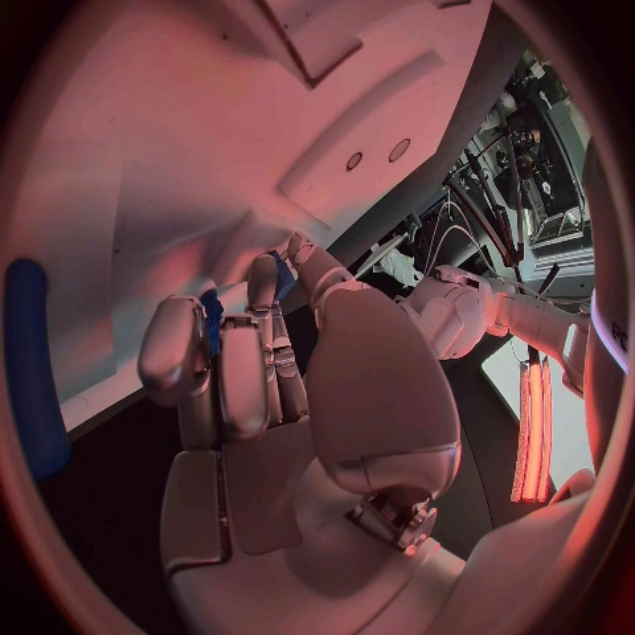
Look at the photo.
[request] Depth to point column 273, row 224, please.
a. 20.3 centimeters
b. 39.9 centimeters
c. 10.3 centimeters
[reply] c
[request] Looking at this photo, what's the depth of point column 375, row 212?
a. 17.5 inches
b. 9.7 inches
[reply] b
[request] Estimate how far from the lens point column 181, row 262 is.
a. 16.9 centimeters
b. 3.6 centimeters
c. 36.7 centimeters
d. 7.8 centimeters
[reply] d
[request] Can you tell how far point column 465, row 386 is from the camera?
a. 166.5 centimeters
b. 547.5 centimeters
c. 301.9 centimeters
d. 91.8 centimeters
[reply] a
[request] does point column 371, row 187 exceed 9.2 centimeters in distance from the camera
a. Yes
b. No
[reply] a
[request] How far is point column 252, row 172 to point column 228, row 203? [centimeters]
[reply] 1.6 centimeters
